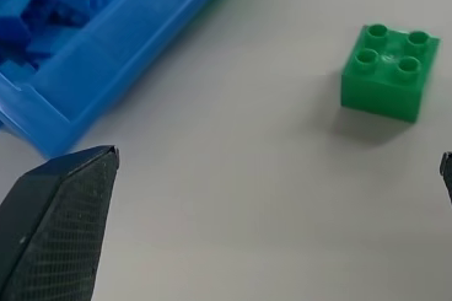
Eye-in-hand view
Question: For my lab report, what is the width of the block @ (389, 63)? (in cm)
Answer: 3.1

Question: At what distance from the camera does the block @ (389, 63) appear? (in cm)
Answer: 19.3

